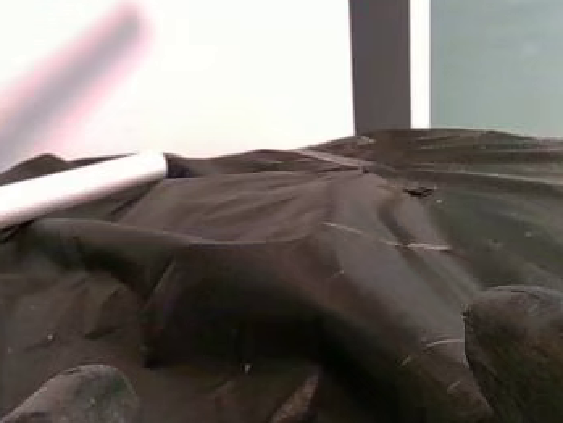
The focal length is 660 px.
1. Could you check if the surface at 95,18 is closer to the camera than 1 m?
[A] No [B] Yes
B
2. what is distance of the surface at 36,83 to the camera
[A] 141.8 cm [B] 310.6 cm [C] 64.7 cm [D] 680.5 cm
C
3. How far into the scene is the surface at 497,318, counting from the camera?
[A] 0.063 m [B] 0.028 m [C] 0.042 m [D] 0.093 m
D
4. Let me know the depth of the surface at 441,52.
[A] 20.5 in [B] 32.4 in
B
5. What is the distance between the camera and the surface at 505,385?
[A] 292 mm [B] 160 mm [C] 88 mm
C
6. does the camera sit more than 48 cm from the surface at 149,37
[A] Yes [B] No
A
